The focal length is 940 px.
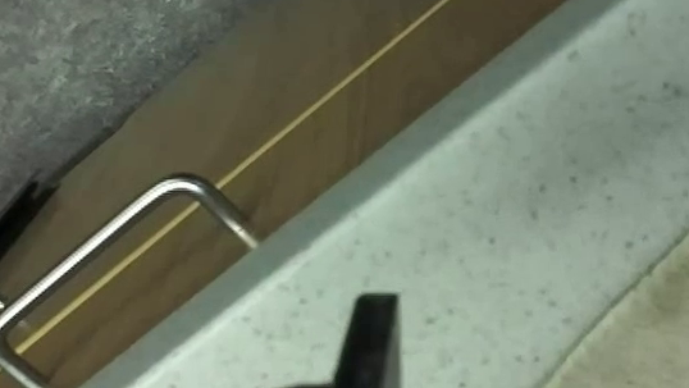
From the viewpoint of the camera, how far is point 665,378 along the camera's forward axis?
9.02 inches

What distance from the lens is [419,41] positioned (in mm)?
368

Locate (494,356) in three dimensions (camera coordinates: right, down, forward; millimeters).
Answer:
(37, 40, 228)

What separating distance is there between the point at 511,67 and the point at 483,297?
5.5 cm

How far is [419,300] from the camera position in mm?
222

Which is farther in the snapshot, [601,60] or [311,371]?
[311,371]

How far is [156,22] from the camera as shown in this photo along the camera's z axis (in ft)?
3.61

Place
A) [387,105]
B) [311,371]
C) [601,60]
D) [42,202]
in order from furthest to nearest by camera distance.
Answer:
1. [42,202]
2. [387,105]
3. [311,371]
4. [601,60]

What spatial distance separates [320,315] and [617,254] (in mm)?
72

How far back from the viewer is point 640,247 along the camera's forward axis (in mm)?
215

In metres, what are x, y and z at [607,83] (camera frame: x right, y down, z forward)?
(0.057, -0.024, 0.199)

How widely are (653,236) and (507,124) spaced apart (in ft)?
0.15

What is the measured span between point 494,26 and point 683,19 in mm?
122

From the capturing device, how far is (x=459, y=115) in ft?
0.68

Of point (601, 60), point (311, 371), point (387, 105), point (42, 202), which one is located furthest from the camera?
point (42, 202)

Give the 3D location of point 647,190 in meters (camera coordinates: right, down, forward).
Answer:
(0.070, -0.001, 0.209)

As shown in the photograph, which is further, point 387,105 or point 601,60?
point 387,105

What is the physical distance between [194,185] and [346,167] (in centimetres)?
5.8

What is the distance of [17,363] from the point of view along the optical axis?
1.233 feet

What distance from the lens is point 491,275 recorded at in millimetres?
219

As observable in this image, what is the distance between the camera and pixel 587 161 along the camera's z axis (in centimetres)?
20.6

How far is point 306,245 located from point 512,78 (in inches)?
2.38
